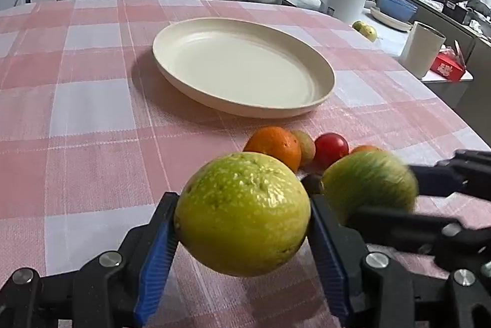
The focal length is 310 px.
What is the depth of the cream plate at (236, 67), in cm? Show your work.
Actual span ≈ 19.3 cm
Edges: (152, 49), (333, 87)
Span in the image = √((333 − 152)² + (87 − 49)²) = 185 px
Distance = focal length × actual span / span in the image = 310 × 19.3 / 185 = 32.3 cm
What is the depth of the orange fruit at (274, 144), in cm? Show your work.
Actual span ≈ 3.7 cm
Edges: (252, 135), (301, 155)
Span in the image = √((301 − 252)² + (155 − 135)²) = 53 px
Distance = focal length × actual span / span in the image = 310 × 3.7 / 53 = 21.6 cm
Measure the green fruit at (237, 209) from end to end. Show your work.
Actual span ≈ 4.5 cm
Edges: (198, 170), (288, 260)
Span in the image = √((288 − 198)² + (260 − 170)²) = 127 px
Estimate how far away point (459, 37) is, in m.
1.065
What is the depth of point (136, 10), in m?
0.440
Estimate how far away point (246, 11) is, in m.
0.526
